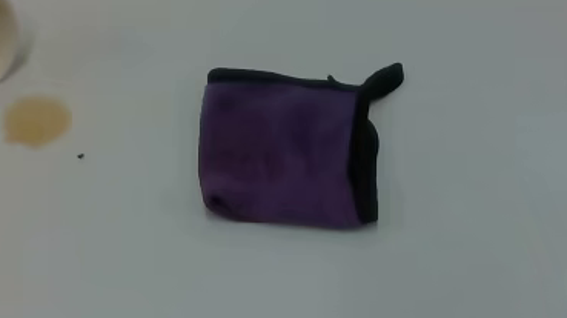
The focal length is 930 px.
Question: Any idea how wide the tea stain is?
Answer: 1.6 inches

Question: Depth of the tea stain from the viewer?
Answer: 23.8 inches

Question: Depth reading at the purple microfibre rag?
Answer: 22.5 inches

